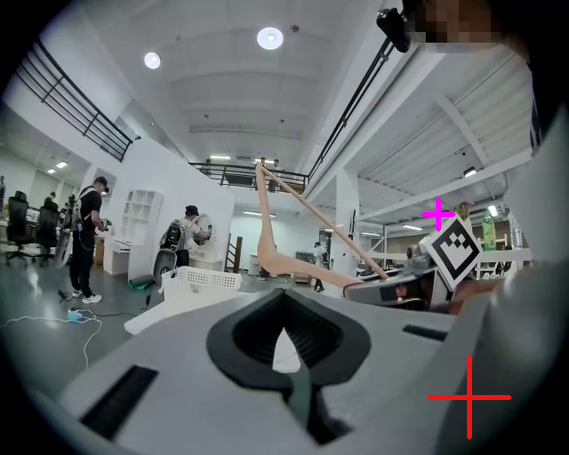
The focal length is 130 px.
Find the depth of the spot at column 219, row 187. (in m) 2.57 m
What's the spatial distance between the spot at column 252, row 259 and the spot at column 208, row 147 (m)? 6.30 m
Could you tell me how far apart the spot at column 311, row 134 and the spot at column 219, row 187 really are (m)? 4.00 m
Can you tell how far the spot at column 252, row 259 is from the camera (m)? 4.65 m
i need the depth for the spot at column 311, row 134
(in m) 4.41 m
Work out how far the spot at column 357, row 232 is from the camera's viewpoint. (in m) 1.60 m
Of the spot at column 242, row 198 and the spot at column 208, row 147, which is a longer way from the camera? The spot at column 208, row 147
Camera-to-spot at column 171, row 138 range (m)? 3.97 m
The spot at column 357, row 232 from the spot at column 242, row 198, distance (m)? 3.61 m
